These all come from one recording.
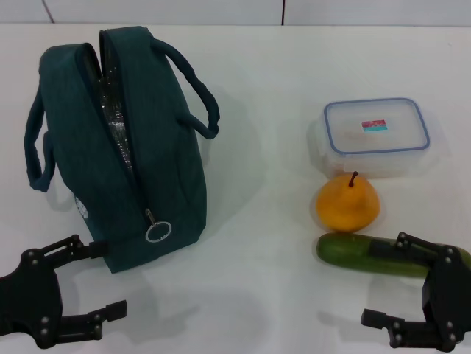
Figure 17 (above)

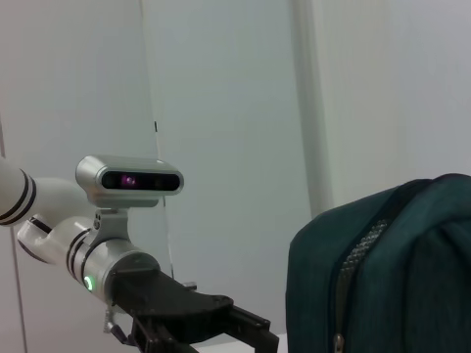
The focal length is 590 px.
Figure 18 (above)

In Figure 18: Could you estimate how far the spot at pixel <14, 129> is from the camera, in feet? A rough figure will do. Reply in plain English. The range from the camera to the spot at pixel <14, 129> is 5 feet.
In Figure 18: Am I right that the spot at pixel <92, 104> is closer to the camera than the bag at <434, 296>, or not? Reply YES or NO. NO
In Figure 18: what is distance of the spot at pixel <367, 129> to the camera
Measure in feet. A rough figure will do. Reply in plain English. The spot at pixel <367, 129> appears at a camera distance of 4 feet.
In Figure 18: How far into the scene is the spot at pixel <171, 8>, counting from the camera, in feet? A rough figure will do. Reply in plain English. As far as I can tell, the spot at pixel <171, 8> is 5 feet from the camera.
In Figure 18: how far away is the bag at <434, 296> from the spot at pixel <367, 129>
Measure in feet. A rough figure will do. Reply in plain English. A string stretched from the spot at pixel <367, 129> to the bag at <434, 296> would measure 3 feet.
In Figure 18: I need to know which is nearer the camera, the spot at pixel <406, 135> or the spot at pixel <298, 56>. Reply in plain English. Checking the spot at pixel <406, 135> against the spot at pixel <298, 56>, the one with less depth is the spot at pixel <406, 135>.
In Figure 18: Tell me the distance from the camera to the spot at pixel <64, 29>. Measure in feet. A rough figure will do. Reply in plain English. The scene depth at the spot at pixel <64, 29> is 5 feet.
